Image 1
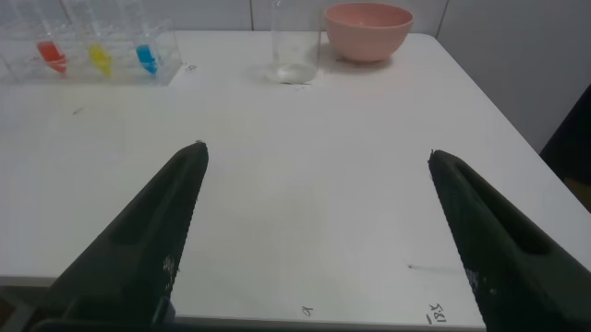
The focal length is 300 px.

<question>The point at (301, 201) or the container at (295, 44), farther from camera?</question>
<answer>container at (295, 44)</answer>
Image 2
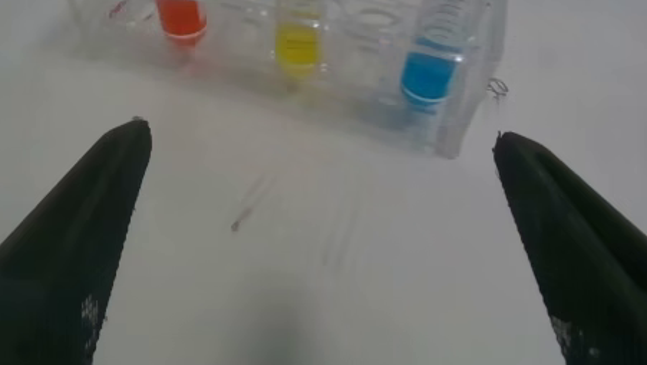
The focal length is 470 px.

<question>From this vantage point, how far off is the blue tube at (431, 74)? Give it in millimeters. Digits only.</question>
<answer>243</answer>
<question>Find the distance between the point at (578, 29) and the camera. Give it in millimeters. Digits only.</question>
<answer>350</answer>
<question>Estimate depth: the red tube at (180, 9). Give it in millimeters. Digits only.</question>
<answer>258</answer>
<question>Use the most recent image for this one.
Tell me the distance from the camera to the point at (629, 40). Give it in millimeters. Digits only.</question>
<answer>347</answer>
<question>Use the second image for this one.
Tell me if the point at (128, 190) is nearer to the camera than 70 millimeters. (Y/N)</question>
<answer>N.</answer>
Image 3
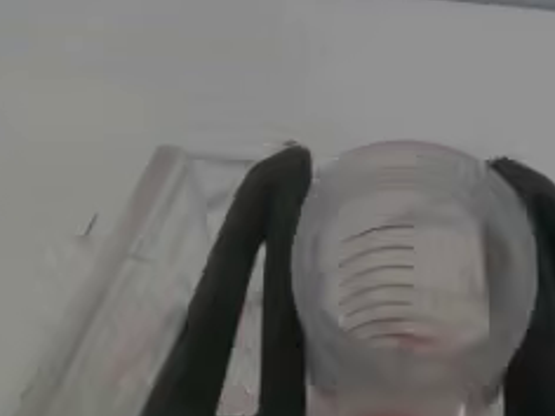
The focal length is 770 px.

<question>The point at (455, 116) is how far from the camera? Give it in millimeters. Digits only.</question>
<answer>280</answer>
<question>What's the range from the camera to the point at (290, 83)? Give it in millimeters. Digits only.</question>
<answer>302</answer>
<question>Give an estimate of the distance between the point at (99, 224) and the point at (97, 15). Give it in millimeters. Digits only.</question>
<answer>127</answer>
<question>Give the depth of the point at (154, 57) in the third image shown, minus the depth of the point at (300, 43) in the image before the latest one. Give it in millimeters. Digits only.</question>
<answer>72</answer>
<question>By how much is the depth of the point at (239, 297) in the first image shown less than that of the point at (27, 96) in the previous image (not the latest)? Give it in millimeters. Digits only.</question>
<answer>50</answer>
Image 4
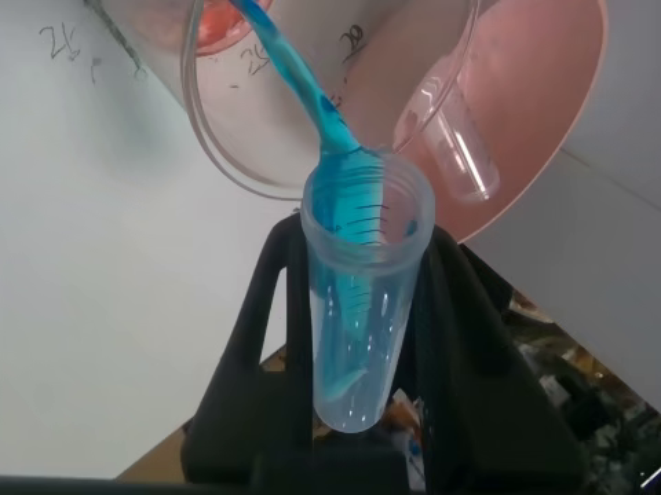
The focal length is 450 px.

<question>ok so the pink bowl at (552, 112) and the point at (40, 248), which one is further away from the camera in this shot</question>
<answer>pink bowl at (552, 112)</answer>
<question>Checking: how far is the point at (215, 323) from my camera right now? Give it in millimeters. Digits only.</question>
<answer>318</answer>
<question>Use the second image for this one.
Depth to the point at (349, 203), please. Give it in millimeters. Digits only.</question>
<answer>249</answer>
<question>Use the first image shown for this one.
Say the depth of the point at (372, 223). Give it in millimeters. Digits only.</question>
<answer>270</answer>
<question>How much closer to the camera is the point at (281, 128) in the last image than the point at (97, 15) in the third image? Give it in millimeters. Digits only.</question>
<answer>107</answer>
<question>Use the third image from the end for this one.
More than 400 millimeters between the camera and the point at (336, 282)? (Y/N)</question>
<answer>N.</answer>
